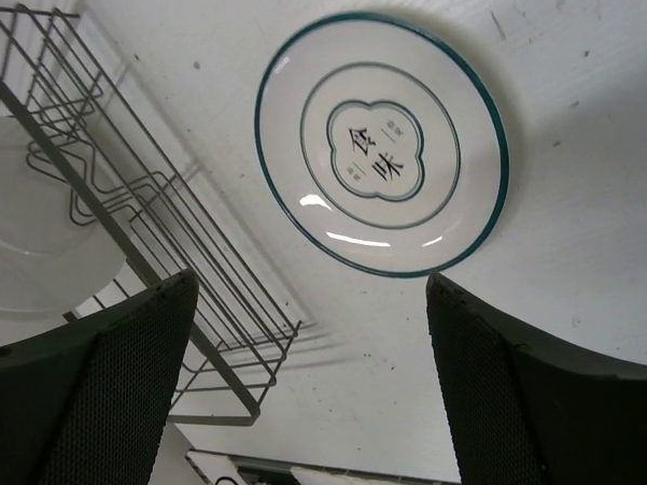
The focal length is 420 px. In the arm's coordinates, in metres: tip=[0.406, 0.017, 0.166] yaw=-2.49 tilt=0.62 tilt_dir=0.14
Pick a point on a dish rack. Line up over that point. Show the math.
Dish rack: pixel (78, 105)
Spot straight below the gripper: (449, 143)
Error right in the picture ~ -0.401 m
Error up in the picture ~ -0.045 m (as if seen from straight overhead; perspective puts the point's pixel above the landing spot)
Picture right, in the arm's axes = (cos(yaw), sin(yaw)) = (cos(-2.49), sin(-2.49)) = (-0.795, -0.606)
Picture up, in the arm's axes = (-sin(yaw), cos(yaw)) = (0.606, -0.795)
Move = error right * picture right + error up * picture up = -0.401 * (-0.795, -0.606) + (-0.045) * (0.606, -0.795) = (0.292, 0.279) m
New position = tip + move = (0.406, 0.017) + (0.292, 0.279) = (0.698, 0.296) m
Distance to move = sqrt(0.292**2 + 0.279**2) = 0.404 m
Lined up to begin with (within 0.02 m)? 0.404 >= 0.02, so no
